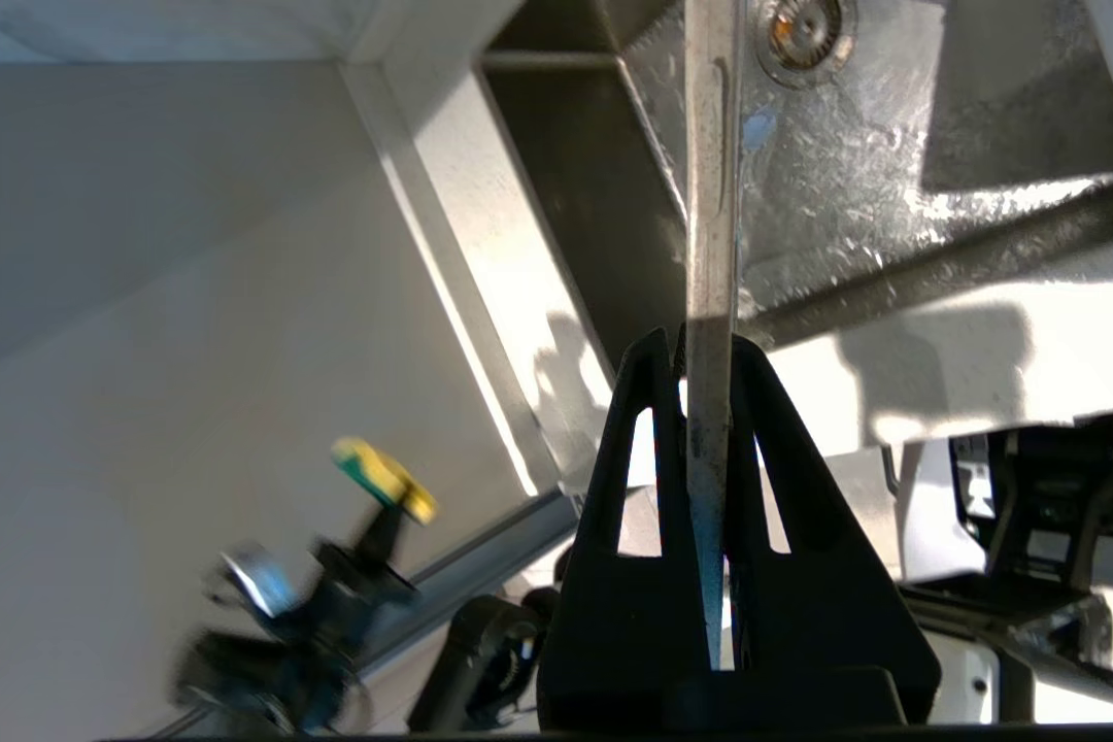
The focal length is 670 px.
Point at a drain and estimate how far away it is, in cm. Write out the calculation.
Pixel: (804, 29)
Edges: (754, 44), (852, 44)
Apparent size = 852 − 754 = 98 px
True size ≈ 10.7 cm
Depth = focal length × true size ÷ apparent size = 670 × 10.7 ÷ 98 = 73.2 cm
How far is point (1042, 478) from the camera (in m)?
1.114
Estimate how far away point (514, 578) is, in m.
0.816
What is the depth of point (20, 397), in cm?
63.9
